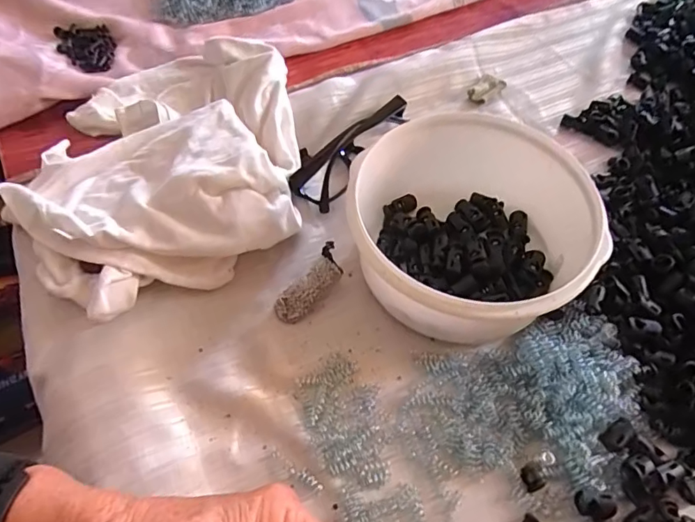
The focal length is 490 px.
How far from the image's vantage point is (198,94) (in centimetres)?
48.8

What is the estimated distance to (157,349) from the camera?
13.10 inches

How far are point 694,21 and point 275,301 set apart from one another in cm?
50.9

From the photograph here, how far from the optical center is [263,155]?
0.351m

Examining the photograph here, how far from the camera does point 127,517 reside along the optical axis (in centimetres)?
21.4

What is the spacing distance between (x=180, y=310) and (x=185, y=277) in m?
0.024

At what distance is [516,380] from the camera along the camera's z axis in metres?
0.309

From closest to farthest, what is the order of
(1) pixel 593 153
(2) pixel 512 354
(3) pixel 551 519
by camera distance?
(3) pixel 551 519 → (2) pixel 512 354 → (1) pixel 593 153

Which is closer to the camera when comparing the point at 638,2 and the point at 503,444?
the point at 503,444

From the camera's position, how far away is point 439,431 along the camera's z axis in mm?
300

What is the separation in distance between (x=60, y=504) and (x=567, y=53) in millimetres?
561

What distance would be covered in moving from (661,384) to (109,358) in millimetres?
355

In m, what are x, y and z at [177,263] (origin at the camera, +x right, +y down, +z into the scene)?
(-0.123, 0.002, 0.351)

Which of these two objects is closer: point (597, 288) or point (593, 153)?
point (597, 288)

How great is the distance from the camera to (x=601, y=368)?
307mm

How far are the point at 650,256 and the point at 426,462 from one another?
21.2 centimetres

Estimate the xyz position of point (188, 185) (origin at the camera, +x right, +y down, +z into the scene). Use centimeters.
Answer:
(-11.2, -5.3, 34.3)

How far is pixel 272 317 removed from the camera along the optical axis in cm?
34.4

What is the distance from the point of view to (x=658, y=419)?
305 mm

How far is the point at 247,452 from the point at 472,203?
241mm

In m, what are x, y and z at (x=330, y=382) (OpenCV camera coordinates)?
(-0.011, 0.079, 0.318)

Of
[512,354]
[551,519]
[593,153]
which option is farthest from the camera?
[593,153]

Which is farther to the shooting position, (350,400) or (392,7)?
(392,7)
